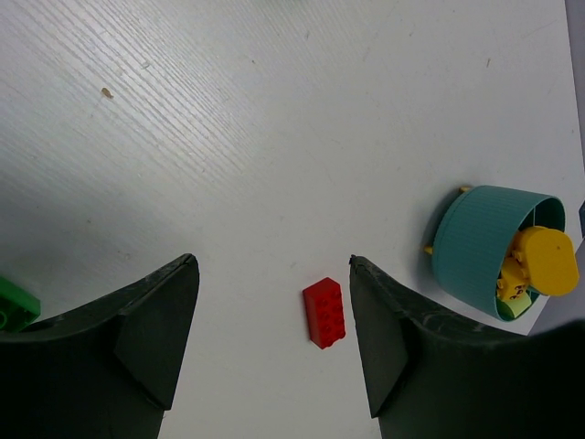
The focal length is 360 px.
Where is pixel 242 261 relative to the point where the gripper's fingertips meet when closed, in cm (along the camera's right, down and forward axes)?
(-3.0, 1.5, 14.8)

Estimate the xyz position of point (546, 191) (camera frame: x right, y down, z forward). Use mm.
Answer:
(437, -52, 595)

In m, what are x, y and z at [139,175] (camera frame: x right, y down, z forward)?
(-0.096, -0.031, 0.234)

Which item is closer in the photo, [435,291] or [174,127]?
[174,127]

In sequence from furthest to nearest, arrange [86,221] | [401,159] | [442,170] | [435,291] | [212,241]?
[435,291], [442,170], [401,159], [212,241], [86,221]

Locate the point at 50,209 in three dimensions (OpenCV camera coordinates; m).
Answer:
(-0.140, -0.008, 0.212)

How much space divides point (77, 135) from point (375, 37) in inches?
9.87

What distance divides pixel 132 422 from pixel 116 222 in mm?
171

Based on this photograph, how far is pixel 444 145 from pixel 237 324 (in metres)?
0.300

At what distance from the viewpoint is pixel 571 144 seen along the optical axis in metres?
0.600

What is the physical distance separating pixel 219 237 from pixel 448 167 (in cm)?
29.2

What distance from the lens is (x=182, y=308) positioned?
0.421ft

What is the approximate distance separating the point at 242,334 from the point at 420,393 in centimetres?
26.4

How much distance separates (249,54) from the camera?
253mm

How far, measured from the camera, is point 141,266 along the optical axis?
251 mm

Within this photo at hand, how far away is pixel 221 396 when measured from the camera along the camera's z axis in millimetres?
323

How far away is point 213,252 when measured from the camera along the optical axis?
0.919 feet

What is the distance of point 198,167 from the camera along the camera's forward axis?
25.5 centimetres

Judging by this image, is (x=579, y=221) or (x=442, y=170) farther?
(x=579, y=221)

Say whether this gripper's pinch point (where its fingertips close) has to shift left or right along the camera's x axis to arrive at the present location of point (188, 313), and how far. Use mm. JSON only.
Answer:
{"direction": "left", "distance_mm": 31}

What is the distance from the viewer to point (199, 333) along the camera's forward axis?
0.961 ft

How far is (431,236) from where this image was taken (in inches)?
17.36

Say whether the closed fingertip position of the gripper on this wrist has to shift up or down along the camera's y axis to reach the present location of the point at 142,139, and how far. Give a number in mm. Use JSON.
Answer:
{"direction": "up", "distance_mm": 70}

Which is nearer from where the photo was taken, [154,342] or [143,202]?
[154,342]

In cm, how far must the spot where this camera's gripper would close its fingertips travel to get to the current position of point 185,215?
13.1

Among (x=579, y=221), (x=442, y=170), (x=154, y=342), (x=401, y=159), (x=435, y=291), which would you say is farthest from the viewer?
(x=579, y=221)

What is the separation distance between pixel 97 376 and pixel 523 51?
0.558m
